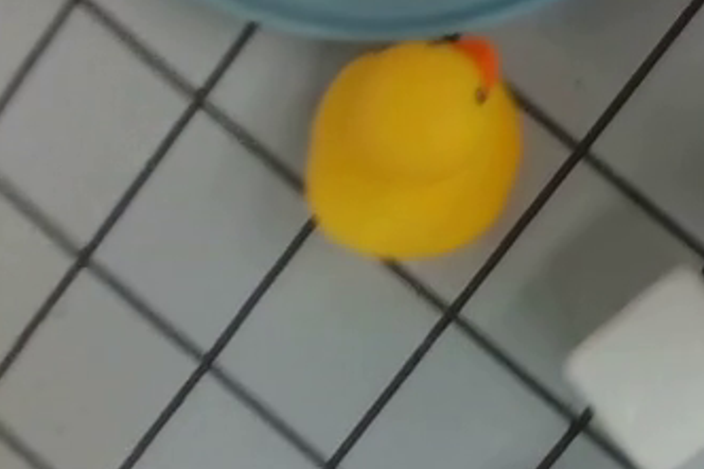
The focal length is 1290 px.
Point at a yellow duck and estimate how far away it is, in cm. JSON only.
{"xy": [416, 143], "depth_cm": 26.3}
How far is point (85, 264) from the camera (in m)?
0.325
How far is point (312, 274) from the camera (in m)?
0.314
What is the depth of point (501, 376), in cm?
30.7
